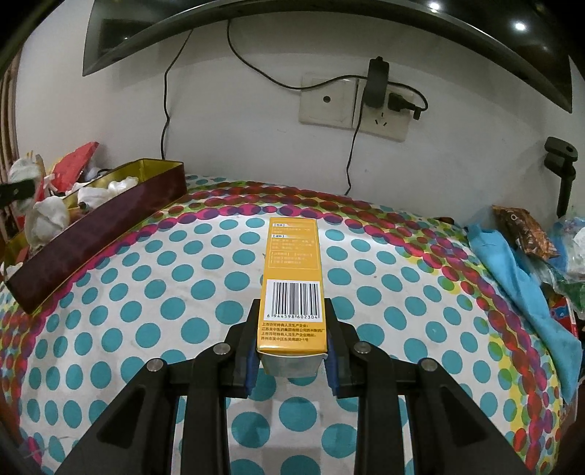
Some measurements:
Prompt: Determine whether the yellow carton at (291, 322) or the wall socket at (384, 122) is closer to the camera.
Response: The yellow carton is closer.

Prompt: 5 cm wide hole, the barcode at (291, 300) pass or not
True or false?
Response: True.

Prompt: Find the real distance, not the image one, between the barcode at (291, 300) and the yellow carton at (291, 322). Roughly is fine.
Response: Roughly 1 cm.

